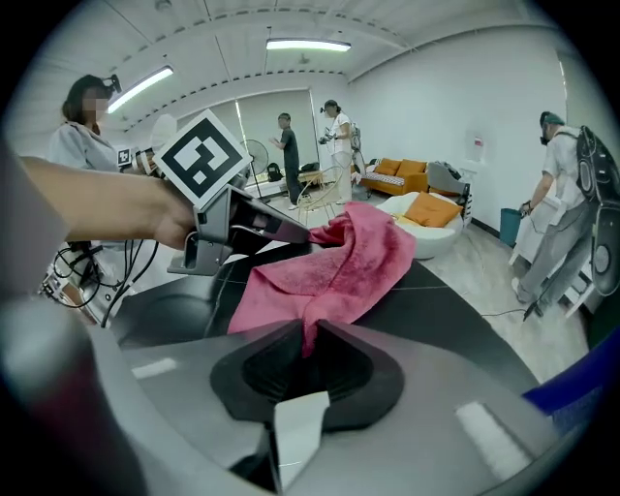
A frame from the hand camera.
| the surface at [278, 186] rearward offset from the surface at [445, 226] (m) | 2.57 |
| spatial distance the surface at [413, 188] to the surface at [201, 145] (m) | 2.63 |
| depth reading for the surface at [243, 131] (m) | 2.73 |
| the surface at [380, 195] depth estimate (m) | 2.64 |
